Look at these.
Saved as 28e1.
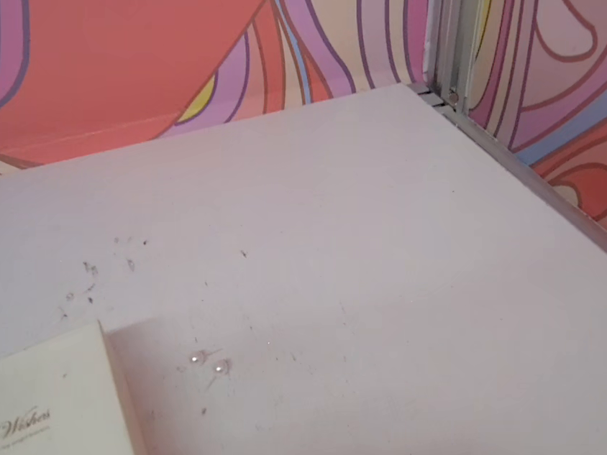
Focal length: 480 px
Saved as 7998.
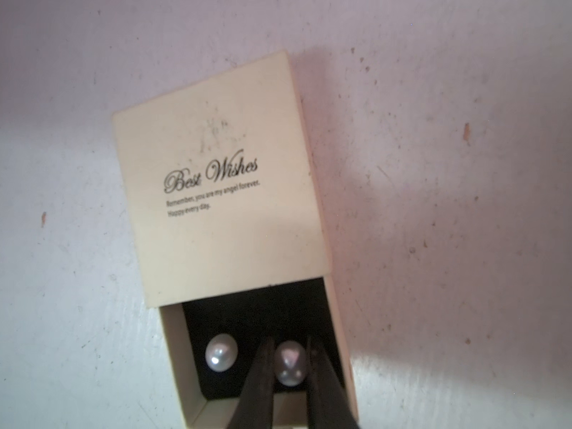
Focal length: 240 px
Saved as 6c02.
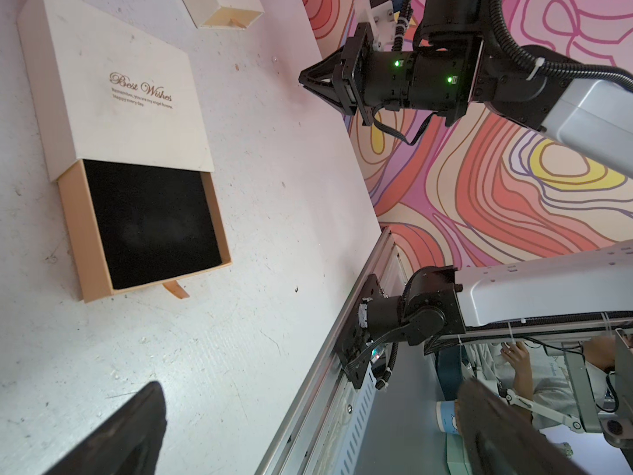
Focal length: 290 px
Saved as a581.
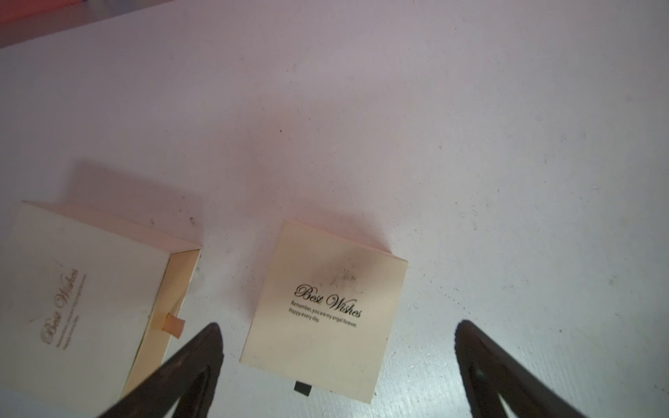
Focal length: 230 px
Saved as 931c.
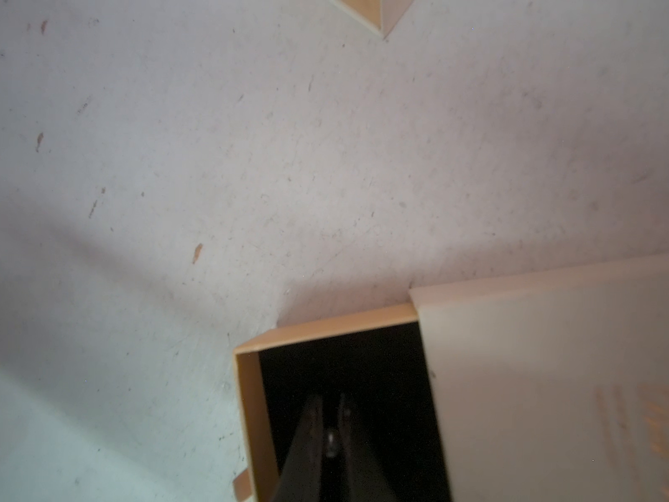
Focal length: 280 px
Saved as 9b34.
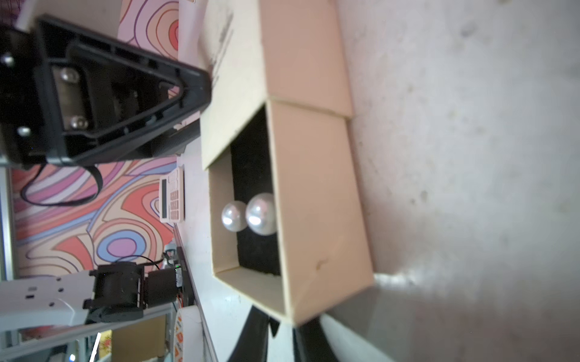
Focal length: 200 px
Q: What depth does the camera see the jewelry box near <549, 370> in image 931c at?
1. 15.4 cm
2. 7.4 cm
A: 2. 7.4 cm
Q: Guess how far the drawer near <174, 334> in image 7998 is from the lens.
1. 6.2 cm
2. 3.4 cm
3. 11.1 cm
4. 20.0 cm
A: 3. 11.1 cm
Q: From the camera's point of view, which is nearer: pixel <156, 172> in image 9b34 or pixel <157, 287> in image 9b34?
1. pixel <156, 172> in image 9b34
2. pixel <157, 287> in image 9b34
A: 2. pixel <157, 287> in image 9b34
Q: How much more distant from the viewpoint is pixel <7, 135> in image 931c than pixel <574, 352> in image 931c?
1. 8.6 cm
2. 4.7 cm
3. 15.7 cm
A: 1. 8.6 cm
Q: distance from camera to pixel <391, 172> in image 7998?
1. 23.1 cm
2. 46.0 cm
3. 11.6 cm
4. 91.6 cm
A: 3. 11.6 cm
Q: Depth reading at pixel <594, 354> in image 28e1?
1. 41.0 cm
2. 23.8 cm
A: 2. 23.8 cm
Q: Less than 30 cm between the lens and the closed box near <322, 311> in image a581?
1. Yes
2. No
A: 1. Yes
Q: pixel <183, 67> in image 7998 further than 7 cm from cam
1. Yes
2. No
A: 1. Yes
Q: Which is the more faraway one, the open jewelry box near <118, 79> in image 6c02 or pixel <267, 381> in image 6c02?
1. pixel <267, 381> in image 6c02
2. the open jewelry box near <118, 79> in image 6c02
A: 1. pixel <267, 381> in image 6c02
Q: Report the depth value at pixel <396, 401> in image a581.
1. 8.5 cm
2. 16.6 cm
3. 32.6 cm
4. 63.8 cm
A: 2. 16.6 cm
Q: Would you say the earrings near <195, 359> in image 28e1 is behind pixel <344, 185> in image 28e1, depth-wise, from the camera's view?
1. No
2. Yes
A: 1. No
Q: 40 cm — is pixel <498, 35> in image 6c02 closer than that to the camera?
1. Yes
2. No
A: 1. Yes
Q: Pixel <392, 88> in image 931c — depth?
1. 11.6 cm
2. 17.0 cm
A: 1. 11.6 cm
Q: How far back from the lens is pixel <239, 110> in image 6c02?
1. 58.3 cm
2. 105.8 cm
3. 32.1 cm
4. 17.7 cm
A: 3. 32.1 cm
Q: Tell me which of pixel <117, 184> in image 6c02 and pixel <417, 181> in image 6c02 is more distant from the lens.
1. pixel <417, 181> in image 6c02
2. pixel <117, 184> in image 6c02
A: 1. pixel <417, 181> in image 6c02
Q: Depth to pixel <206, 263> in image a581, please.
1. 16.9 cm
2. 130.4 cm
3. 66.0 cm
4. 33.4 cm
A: 1. 16.9 cm
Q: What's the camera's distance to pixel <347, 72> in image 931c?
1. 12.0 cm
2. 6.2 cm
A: 1. 12.0 cm
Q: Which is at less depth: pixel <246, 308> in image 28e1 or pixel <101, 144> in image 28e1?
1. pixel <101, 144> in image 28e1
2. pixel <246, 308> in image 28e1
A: 2. pixel <246, 308> in image 28e1
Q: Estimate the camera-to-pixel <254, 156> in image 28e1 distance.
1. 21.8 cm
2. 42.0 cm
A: 2. 42.0 cm
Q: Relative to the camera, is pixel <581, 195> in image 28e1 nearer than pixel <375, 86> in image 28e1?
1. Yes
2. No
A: 1. Yes
